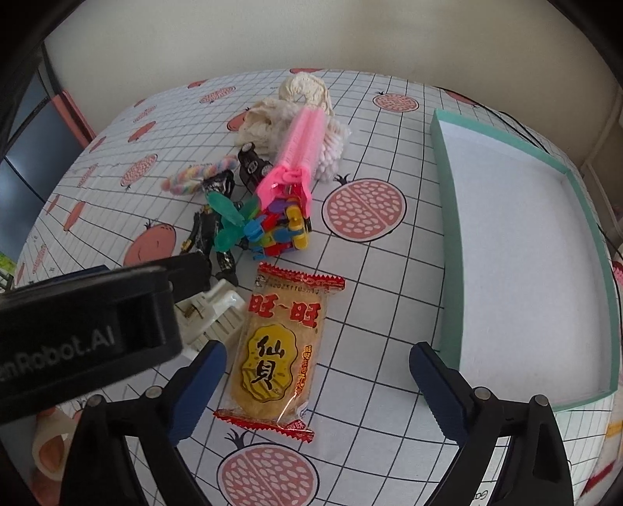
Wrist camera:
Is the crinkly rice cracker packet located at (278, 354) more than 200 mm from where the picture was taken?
No

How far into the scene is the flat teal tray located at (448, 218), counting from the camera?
Approx. 15.9 cm

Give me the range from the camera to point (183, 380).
Approx. 7.2 cm

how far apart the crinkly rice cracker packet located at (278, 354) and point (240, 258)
Approx. 8.6 cm

